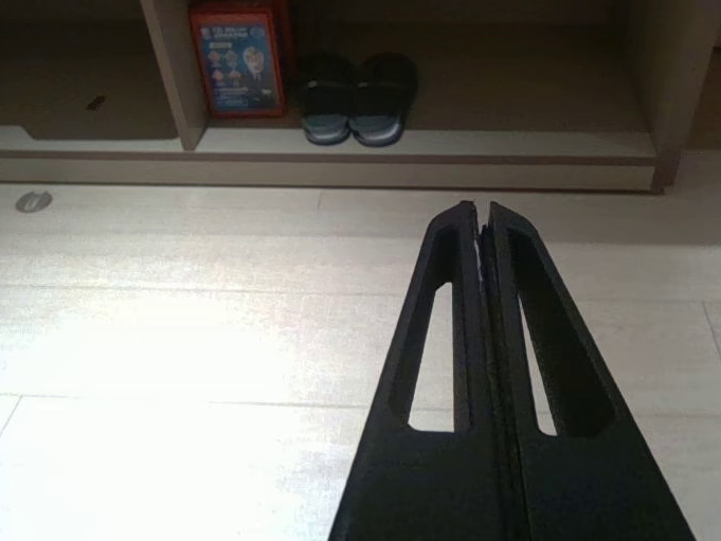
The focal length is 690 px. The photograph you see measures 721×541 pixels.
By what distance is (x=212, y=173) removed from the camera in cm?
121.2

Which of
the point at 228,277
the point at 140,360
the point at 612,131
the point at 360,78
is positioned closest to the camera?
the point at 140,360

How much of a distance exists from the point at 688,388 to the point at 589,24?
0.883 m

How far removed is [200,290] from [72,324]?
182 millimetres

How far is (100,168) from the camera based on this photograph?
1.230 m

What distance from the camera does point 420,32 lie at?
1.442 m

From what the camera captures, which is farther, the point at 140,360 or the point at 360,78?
the point at 360,78

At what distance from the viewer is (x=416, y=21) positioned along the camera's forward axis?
4.842 feet

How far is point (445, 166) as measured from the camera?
1.148m

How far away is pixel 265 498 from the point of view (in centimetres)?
81.6

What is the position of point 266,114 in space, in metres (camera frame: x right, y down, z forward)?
(-0.164, -0.277, 1.232)

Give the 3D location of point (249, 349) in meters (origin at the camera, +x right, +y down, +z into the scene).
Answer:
(-0.150, 0.108, 0.969)

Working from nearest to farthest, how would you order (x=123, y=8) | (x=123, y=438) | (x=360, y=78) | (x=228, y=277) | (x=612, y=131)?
(x=123, y=438) → (x=228, y=277) → (x=612, y=131) → (x=360, y=78) → (x=123, y=8)

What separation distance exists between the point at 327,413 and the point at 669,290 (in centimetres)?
53.0

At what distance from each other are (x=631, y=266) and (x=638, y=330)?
12.8 centimetres

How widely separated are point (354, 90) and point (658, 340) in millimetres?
666

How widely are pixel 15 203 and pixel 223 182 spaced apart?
0.360 metres

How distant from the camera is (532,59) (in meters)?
1.332

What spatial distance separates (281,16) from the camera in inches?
46.84

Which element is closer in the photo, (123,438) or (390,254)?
(123,438)

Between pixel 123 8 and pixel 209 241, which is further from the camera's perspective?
pixel 123 8

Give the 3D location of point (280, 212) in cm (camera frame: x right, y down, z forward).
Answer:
(-13.2, -10.0, 117.2)

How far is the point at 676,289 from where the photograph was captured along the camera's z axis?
0.985 m
